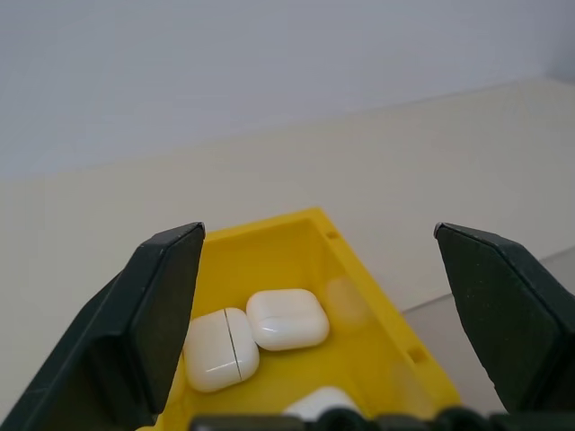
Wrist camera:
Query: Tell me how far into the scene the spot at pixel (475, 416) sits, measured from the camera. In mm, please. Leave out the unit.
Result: 50
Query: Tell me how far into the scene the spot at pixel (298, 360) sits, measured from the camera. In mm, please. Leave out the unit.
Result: 212
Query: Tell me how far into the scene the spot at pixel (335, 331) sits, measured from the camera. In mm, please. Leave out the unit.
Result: 214
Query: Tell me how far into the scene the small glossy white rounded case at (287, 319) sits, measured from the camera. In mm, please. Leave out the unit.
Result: 211
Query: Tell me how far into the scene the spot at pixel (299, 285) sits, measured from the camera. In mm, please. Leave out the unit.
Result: 241
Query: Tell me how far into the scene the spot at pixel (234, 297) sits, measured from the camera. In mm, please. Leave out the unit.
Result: 233
